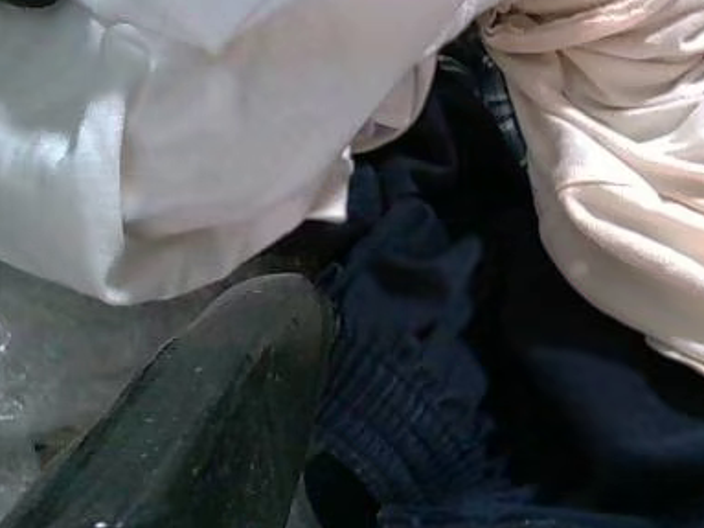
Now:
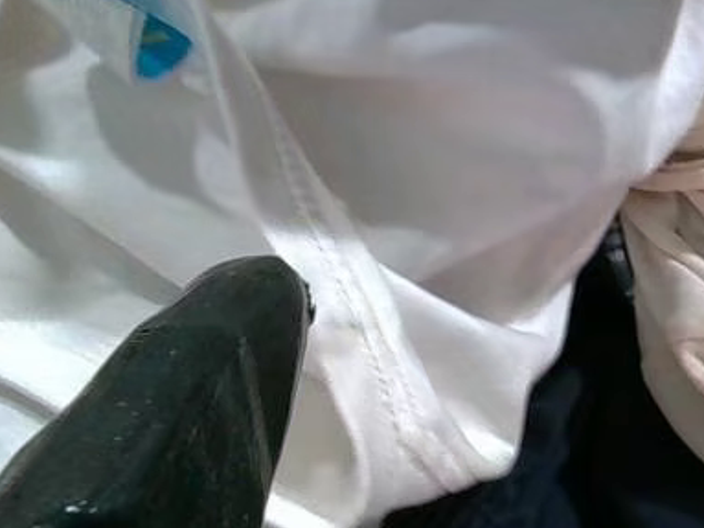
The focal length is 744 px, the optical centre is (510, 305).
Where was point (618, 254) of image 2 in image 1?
[512, 125]
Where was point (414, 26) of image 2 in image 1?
out of view
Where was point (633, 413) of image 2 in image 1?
[532, 271]
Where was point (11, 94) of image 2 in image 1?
out of view
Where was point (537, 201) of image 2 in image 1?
[408, 31]
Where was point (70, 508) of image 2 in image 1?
on the gripper
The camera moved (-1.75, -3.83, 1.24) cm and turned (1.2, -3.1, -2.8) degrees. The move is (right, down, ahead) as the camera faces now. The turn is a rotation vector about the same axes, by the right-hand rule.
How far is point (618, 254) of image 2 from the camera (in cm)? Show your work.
Match in image 1: (512, 125)
Lens distortion: small
With the camera's turn undone = (512, 125) rotated by (-1.2, 3.1, 2.8) degrees = (561, 142)
Disparity in y = 142 - 254 = -112 px
Pixels from centre = 142 - 305 = -163 px
Depth = (focal length × move down - pixels from centre × move ahead) / disparity = (744 × (-3.83) - (-163) × 1.24) / (-112) = (-2849.52 - (-202.12)) / (-112) = -2647.4 / (-112) = 23.6 cm
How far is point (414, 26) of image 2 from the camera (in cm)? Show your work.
Match in image 1: out of view, so can't triangulate
Depth ≈ 14.0 cm
